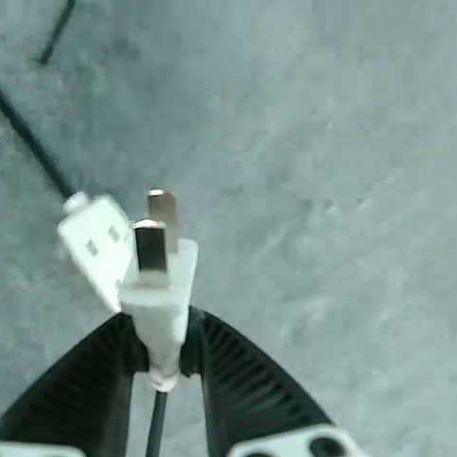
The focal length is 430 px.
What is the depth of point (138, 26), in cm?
22.4
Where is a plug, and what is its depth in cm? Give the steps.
Location: (158, 280)
Edge pixels: (122, 285), (190, 294)
Size in the image = sqrt((190 - 122)**2 + (294 - 285)**2) = 69 px
Actual size ~ 1.6 cm
Depth = focal length * actual size / size in the image = 430 * 1.6 / 69 = 10.0 cm
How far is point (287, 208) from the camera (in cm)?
23.9
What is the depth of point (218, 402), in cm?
9.0
